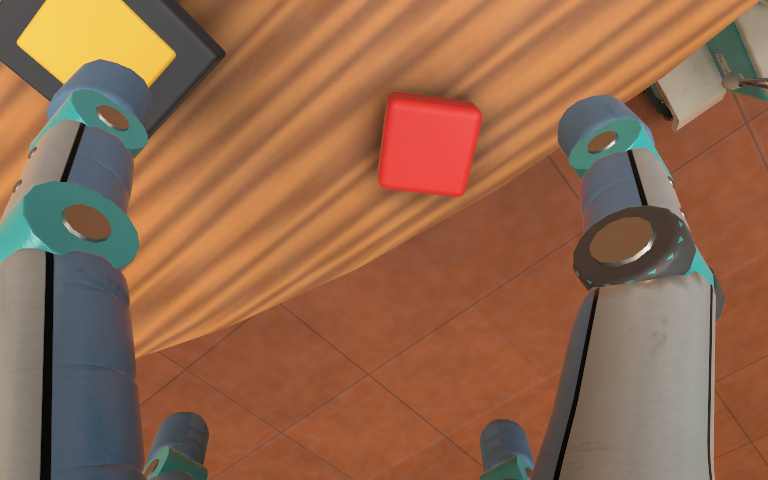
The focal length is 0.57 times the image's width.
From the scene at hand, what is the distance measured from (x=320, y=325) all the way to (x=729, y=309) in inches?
47.81

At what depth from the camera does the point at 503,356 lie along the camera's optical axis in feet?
4.587

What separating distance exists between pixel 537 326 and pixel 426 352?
0.342 metres

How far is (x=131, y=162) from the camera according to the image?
0.256 feet

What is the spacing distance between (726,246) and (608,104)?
4.742 ft

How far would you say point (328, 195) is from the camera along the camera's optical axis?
0.905 ft

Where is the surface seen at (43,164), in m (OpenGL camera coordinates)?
(-0.048, 0.011, -0.063)

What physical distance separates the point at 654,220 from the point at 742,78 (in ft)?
3.075

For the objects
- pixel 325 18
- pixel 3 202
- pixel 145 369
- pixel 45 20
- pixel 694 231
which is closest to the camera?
pixel 45 20

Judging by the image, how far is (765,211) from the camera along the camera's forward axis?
118.0cm

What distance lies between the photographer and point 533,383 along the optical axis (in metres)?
1.459

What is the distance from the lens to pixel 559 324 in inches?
52.88

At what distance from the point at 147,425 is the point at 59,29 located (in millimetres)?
1622

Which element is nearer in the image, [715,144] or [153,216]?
[153,216]

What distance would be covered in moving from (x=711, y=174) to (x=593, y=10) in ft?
3.749

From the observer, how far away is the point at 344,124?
255 millimetres

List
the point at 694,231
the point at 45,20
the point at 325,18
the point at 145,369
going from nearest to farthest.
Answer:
the point at 45,20 < the point at 325,18 < the point at 694,231 < the point at 145,369

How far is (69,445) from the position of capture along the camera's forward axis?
4.2cm

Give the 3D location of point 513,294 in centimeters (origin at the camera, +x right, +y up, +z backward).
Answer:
(37.0, -15.6, -128.4)

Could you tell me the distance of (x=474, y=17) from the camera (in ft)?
0.758

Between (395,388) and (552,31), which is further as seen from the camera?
(395,388)

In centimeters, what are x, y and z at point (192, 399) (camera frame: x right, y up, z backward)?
(-61.5, -51.2, -144.4)

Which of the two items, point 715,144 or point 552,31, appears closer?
point 552,31
